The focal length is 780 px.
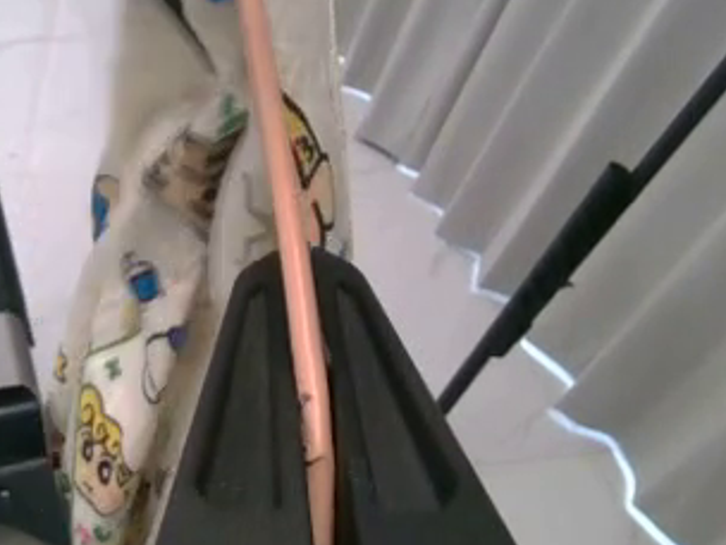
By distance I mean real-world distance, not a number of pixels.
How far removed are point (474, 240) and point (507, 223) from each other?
0.391 ft

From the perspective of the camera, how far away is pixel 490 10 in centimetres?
190.0

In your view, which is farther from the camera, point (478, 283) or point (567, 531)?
point (478, 283)

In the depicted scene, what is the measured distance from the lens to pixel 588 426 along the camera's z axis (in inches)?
67.84

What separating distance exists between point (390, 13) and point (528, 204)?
0.805 m

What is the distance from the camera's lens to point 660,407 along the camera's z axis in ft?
5.320

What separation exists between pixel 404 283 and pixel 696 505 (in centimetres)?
74.2

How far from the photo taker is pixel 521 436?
5.438 ft

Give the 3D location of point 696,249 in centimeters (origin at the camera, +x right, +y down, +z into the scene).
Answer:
(59.4, -4.0, 152.5)

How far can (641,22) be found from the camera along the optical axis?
5.206 feet

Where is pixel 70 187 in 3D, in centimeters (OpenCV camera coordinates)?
(-65.6, -19.2, 164.8)

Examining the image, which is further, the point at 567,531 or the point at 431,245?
the point at 431,245

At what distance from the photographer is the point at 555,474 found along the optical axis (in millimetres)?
1615

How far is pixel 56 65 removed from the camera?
6.418 feet

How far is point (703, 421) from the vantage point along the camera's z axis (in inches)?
60.53

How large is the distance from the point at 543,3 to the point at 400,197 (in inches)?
23.49

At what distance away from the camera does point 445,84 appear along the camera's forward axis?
6.747ft

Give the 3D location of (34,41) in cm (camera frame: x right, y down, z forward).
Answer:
(-90.0, -63.6, 200.2)

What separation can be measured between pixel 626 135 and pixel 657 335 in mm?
397

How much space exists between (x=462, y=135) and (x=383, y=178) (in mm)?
263
